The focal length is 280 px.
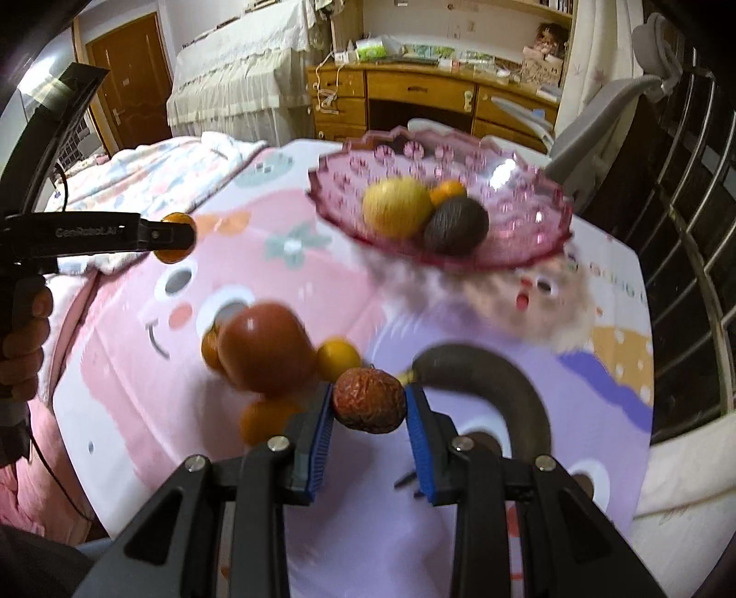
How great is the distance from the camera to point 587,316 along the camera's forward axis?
0.228 m

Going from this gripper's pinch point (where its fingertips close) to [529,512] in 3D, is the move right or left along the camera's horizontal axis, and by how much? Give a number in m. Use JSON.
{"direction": "right", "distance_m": 0.041}

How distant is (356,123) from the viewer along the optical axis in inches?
44.24

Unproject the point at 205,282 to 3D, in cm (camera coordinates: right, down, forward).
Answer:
(-18.2, -3.8, 27.5)

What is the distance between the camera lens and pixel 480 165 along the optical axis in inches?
12.23

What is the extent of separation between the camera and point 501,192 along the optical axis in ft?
0.973

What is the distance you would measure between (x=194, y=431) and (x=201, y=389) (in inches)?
1.51

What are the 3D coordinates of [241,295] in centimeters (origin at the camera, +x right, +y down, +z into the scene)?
(-12.7, -2.1, 26.0)

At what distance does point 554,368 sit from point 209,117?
2131mm

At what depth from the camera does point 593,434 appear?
0.165m

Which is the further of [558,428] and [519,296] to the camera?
[519,296]

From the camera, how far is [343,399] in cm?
10.5

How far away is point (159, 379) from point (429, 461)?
0.261 meters

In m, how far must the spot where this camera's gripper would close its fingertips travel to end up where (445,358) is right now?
0.083

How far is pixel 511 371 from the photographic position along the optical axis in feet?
0.579

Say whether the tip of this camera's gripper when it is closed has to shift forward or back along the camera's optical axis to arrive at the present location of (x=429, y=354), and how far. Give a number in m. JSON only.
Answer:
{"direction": "forward", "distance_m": 0.068}

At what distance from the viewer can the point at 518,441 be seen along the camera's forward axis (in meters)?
0.157

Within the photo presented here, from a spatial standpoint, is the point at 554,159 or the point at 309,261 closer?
the point at 309,261

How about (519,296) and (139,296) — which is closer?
(519,296)

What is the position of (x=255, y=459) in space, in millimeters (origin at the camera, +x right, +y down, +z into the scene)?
(-32, 41, 68)

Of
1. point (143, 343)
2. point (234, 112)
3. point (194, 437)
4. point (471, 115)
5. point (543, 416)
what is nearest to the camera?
point (543, 416)

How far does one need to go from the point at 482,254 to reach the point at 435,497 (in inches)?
9.46

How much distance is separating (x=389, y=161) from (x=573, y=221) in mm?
279

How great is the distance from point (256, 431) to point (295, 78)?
159.2cm

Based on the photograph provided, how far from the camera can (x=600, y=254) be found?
0.909 ft

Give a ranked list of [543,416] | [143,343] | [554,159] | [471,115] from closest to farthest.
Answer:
[543,416] < [143,343] < [554,159] < [471,115]

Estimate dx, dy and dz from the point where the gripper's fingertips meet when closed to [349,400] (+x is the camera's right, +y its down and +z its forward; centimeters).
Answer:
(-0.9, -0.4, -2.5)
